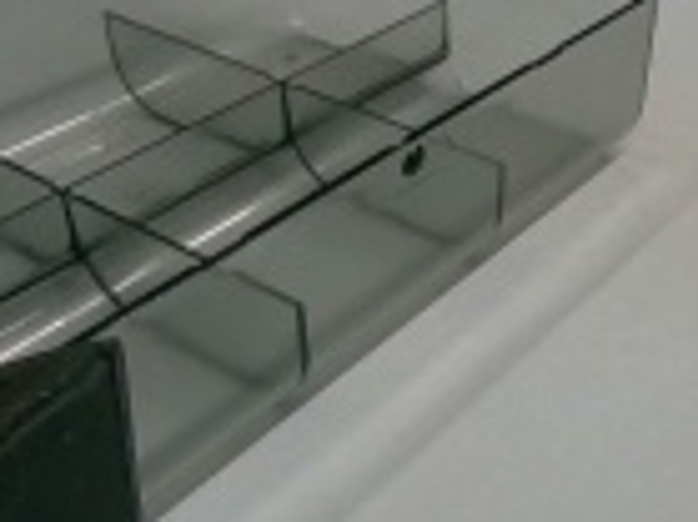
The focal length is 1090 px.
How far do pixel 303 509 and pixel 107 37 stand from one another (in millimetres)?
153

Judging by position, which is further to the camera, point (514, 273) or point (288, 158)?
point (288, 158)

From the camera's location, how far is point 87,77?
0.295 m

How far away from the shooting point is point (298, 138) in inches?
10.88

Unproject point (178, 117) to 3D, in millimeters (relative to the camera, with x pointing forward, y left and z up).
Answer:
(298, 42, 36)

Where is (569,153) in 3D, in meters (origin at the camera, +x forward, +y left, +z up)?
(0.252, -0.052, 0.025)

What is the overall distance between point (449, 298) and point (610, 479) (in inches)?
2.35

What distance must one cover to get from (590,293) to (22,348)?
0.372 feet

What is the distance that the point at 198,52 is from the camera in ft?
0.955

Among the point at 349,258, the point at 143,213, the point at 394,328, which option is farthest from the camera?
the point at 143,213

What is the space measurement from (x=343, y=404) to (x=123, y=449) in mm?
123

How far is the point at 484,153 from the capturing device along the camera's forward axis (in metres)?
0.219

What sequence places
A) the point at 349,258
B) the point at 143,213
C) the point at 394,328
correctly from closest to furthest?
the point at 349,258, the point at 394,328, the point at 143,213

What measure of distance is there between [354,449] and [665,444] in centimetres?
5.7

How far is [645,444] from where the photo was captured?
0.195 meters

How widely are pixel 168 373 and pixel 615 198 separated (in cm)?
12.9

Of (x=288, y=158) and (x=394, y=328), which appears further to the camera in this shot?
(x=288, y=158)

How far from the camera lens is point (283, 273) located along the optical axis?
18.5 cm

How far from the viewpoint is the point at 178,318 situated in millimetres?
170

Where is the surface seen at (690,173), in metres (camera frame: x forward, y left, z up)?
(0.270, -0.087, 0.023)

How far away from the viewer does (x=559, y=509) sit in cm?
18.4

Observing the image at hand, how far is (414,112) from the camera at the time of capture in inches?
11.56
